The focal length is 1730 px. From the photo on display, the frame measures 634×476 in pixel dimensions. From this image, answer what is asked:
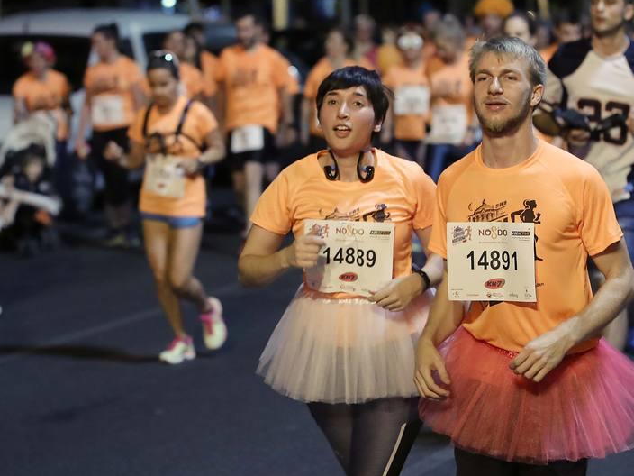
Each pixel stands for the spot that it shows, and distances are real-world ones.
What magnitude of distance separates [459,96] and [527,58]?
33.3 ft

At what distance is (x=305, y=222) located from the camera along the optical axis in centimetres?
526

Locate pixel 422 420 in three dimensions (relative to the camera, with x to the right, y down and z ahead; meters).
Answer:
(0.31, 0.54, 5.09)

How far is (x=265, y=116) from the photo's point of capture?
16.2 meters

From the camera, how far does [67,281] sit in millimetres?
13930

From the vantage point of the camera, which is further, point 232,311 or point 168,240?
point 232,311

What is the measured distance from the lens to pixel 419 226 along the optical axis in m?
5.39

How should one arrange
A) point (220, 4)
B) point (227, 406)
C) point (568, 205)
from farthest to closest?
point (220, 4) > point (227, 406) > point (568, 205)

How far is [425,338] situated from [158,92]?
5456 millimetres

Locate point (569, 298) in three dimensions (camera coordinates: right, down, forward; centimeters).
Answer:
(69, 17, 475)

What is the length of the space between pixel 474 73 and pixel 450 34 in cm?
1001

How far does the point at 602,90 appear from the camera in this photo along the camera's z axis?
8.27 metres

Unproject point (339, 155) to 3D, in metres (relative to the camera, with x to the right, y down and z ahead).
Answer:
(0.07, -0.25, 5.30)

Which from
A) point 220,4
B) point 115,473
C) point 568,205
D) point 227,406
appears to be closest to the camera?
point 568,205

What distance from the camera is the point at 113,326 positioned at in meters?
11.7

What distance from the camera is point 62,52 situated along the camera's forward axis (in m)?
18.9

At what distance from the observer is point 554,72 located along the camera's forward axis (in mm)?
8412

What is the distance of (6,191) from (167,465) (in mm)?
7896

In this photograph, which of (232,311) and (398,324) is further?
(232,311)

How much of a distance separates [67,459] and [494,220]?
3784 mm

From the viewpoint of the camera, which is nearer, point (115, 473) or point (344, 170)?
point (344, 170)

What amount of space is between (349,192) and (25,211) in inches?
424

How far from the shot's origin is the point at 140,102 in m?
15.6
